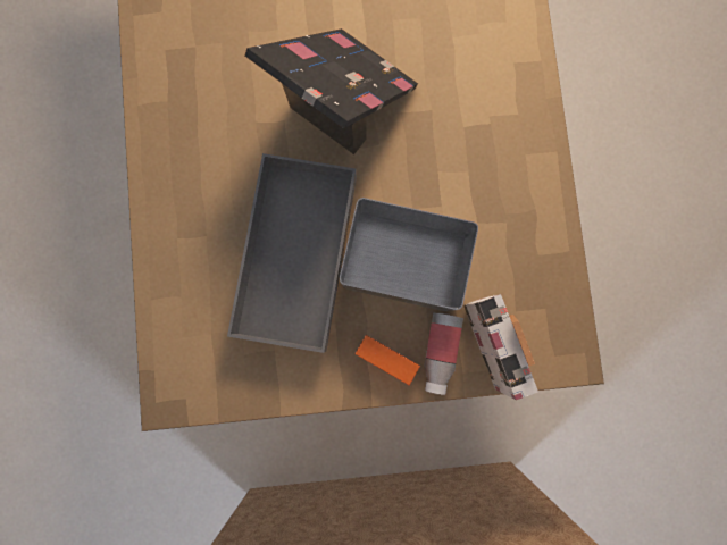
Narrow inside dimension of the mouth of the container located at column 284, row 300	13 cm
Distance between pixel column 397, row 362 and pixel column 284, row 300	20 cm
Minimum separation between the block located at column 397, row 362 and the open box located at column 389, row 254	6 cm
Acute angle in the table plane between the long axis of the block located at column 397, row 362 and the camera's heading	58°
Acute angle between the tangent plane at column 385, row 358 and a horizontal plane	0°
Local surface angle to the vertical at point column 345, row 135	0°
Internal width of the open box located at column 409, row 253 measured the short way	12 cm
